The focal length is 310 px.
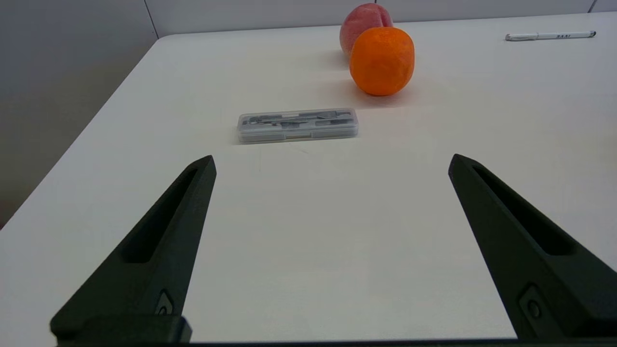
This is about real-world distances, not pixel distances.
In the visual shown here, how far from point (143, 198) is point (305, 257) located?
6.22 inches

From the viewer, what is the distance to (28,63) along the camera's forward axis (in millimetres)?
594

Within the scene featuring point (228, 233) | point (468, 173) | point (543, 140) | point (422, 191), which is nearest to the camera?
point (468, 173)

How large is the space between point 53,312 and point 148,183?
0.12 meters

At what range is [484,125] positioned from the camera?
335 millimetres

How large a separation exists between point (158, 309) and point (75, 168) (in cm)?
31.5

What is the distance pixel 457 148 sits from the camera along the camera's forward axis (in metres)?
0.31

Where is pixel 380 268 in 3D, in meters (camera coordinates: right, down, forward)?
(0.047, 0.064, 0.217)

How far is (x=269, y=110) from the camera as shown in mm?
371

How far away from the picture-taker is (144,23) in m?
0.56

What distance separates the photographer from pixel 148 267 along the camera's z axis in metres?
0.07

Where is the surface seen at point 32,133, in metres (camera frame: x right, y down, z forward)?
(-0.639, -0.101, 0.701)

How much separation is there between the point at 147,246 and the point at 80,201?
10.03 inches

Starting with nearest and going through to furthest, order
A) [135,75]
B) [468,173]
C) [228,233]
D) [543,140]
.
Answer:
[468,173] → [228,233] → [543,140] → [135,75]

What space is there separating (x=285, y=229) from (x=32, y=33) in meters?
0.65

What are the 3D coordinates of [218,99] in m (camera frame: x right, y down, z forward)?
(-0.121, -0.100, 0.394)

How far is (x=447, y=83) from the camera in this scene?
40.4 cm

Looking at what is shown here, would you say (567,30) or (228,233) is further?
(567,30)

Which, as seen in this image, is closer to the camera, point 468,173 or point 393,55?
point 468,173

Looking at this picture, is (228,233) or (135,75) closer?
(228,233)

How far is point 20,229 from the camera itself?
25.5cm

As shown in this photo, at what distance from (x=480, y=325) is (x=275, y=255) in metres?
0.14

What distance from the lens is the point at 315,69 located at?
446 mm
